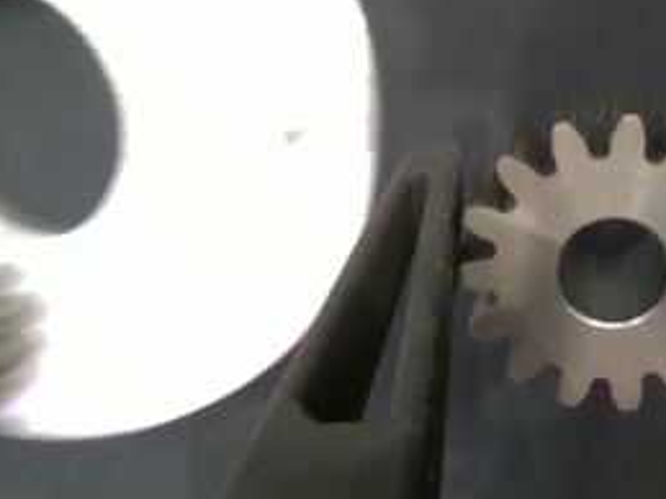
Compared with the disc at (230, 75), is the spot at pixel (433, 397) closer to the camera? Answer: Yes.
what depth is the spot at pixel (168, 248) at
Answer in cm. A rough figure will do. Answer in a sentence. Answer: From the viewpoint of this photo, the spot at pixel (168, 248) is 18 cm away.
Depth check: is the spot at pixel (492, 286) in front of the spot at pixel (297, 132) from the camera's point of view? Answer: Yes.
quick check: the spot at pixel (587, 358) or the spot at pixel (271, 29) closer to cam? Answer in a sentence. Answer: In the depth comparison of the spot at pixel (587, 358) and the spot at pixel (271, 29), the closer one is the spot at pixel (587, 358).
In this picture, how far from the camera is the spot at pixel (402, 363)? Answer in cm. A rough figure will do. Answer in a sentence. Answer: From the viewpoint of this photo, the spot at pixel (402, 363) is 8 cm away.
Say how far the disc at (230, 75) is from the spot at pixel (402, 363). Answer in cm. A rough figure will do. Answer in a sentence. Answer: Measured point to point, the disc at (230, 75) and the spot at pixel (402, 363) are 9 cm apart.
